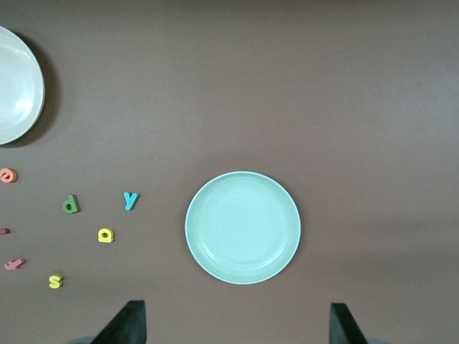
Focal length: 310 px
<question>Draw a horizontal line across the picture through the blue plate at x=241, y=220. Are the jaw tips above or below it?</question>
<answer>below</answer>
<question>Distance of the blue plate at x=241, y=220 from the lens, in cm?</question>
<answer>55.7</answer>
